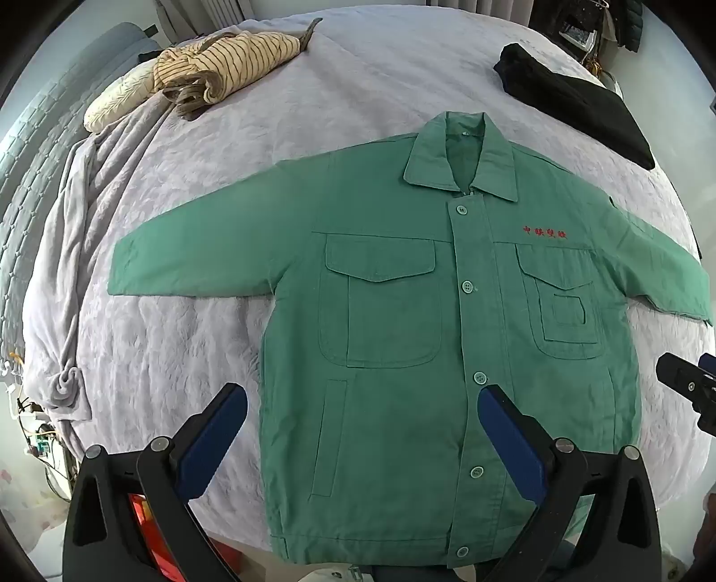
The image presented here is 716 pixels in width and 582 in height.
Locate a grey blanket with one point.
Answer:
(76, 278)

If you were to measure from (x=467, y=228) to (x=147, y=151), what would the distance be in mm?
785

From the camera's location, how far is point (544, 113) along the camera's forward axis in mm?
372

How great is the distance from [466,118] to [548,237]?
24.3 cm

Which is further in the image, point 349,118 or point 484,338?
point 349,118

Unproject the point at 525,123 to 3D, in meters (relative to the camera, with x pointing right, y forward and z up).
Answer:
(0.314, 0.360, 0.338)

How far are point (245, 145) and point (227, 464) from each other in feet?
1.782

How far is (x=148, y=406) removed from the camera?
32.6 centimetres

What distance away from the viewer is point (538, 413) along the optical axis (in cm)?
26.1

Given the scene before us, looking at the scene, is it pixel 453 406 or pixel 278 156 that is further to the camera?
pixel 278 156

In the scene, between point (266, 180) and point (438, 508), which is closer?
point (438, 508)

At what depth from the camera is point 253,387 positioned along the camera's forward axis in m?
0.320

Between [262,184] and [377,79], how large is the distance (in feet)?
1.069

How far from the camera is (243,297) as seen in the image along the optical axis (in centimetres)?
35.5

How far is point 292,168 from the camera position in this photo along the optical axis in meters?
0.396

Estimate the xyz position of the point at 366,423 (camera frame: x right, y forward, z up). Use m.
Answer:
(0.010, 0.290, -0.135)

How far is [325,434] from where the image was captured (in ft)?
0.956

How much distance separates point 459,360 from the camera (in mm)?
295

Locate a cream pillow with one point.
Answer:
(117, 103)
